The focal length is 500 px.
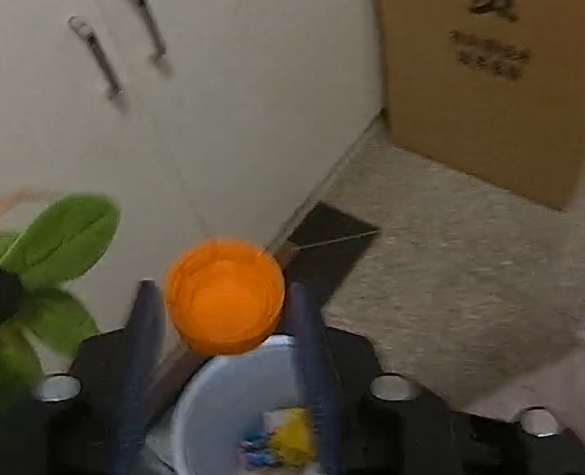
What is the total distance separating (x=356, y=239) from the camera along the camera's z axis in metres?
0.974

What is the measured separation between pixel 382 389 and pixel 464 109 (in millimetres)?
909

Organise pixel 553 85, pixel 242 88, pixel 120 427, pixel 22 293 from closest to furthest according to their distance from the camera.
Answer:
pixel 120 427 → pixel 22 293 → pixel 242 88 → pixel 553 85

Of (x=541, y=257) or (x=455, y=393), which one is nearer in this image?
(x=455, y=393)

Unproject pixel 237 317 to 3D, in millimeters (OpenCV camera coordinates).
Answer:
(-12, 18, 109)

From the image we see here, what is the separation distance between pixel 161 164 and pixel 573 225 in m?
0.785

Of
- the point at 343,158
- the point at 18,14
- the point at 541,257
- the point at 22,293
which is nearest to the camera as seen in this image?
the point at 22,293

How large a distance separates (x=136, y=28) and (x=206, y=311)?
468mm

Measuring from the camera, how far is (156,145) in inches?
23.13

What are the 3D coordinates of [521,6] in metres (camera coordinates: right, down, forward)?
(0.366, -0.336, 0.659)

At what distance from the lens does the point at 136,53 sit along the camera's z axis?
1.645 ft

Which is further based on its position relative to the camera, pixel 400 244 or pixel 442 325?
pixel 400 244

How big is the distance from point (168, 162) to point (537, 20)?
59.2 centimetres

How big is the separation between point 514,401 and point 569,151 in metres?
0.674

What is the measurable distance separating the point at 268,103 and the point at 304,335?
0.668m

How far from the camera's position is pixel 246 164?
756 millimetres

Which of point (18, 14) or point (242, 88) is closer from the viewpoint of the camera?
point (18, 14)

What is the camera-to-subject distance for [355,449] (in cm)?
7.2

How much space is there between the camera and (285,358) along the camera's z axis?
62.1cm

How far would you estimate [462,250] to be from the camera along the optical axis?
91.8 centimetres

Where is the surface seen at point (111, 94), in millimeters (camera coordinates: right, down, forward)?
(-191, -149, 492)

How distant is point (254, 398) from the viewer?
684 mm

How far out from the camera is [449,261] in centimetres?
90.8
